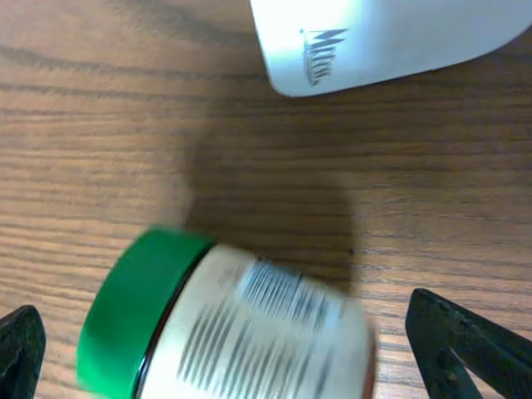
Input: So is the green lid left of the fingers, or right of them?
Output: Left.
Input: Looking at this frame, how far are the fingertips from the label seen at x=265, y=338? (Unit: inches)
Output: Around 0.5 in.
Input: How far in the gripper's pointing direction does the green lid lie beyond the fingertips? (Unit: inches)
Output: Around 0.5 in.
